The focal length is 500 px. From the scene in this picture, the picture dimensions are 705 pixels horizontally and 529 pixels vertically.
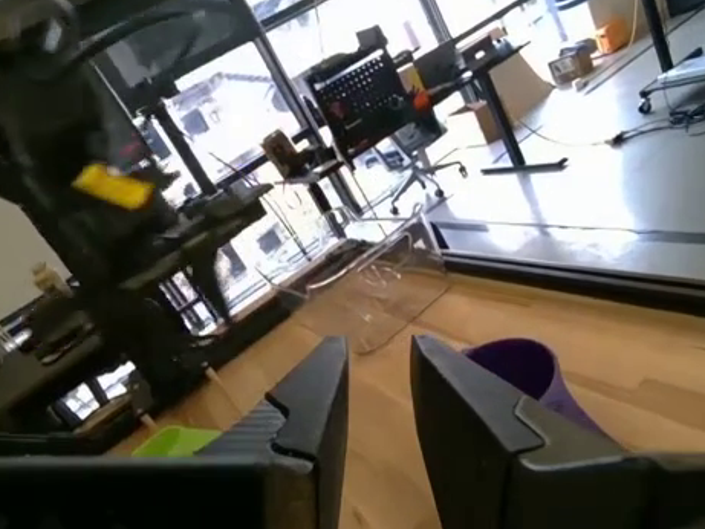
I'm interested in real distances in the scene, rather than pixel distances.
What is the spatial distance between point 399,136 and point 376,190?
603 mm

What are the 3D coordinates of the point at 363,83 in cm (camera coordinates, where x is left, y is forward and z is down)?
(-5.1, 249.2, -90.9)

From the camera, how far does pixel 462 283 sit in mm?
597

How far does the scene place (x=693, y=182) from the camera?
2161 millimetres

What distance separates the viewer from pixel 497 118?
3.246 metres

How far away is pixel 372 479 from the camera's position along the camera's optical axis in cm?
39.1

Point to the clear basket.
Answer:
(372, 291)

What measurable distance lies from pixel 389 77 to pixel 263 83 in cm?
124.0

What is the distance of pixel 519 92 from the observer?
3.755 m

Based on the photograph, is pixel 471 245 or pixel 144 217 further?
pixel 471 245

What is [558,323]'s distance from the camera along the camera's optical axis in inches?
17.54

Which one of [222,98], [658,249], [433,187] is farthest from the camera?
[433,187]

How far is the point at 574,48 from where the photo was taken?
3846 millimetres

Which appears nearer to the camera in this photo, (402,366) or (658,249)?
(402,366)

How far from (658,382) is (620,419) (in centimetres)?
3.9

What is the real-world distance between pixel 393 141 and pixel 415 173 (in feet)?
1.576

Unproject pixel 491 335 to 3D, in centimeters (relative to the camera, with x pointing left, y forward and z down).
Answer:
(-13.3, 48.0, 6.8)

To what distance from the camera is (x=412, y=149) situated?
3394 mm
